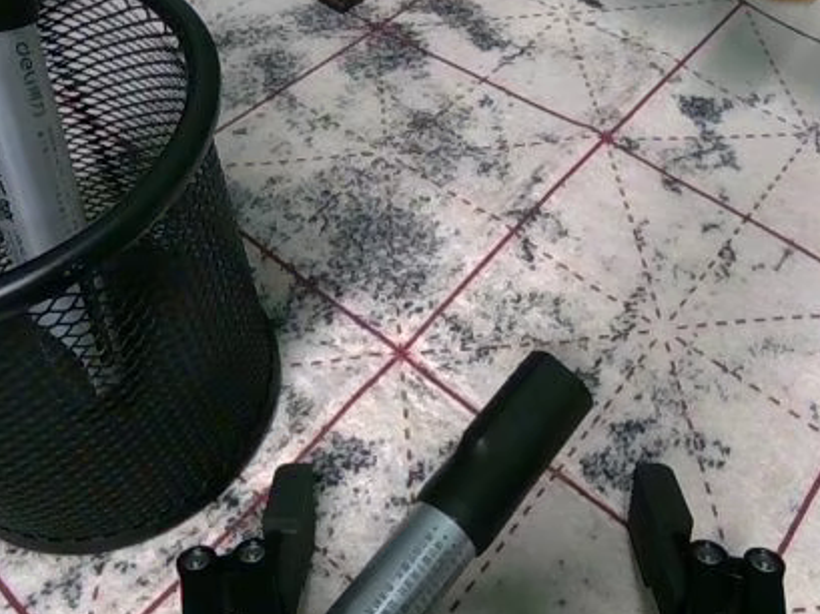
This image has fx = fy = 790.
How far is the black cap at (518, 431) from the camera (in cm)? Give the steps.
Real span ~ 4.4 cm
Edge pixels: (453, 519), (566, 368)
Span in pixels = sqrt((566 - 453)**2 + (519 - 368)**2) = 189 px
Depth = focal length * real span / span in pixels = 790 * 4.4 / 189 = 18.4 cm
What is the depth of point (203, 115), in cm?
12.4
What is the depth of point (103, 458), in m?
0.147
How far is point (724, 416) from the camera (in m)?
0.194
